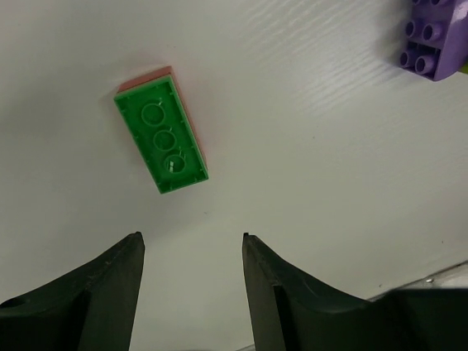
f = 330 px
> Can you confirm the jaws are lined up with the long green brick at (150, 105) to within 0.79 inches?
nope
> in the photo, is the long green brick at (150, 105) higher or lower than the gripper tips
higher
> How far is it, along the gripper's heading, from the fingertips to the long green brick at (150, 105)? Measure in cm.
around 6.8 centimetres
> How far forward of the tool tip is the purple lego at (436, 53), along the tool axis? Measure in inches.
around 3.4 inches
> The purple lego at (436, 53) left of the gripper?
nope
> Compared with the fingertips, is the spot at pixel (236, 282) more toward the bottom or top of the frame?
bottom
